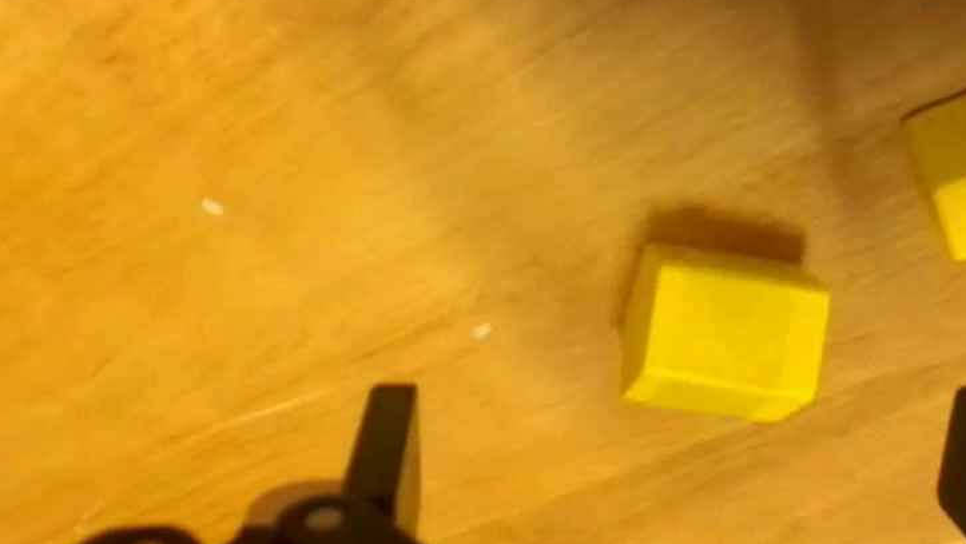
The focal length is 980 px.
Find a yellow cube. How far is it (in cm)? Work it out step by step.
Pixel: (728, 312)
Endpoints: (626, 320), (821, 349)
Span in the image = √((821 - 626)² + (349 - 320)²) = 197 px
True span ≈ 4.5 cm
Depth = focal length · true span / span in the image = 980 · 4.5 / 197 = 22.4 cm
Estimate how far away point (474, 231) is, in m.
0.247
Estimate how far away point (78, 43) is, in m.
0.222
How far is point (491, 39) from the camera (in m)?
0.216
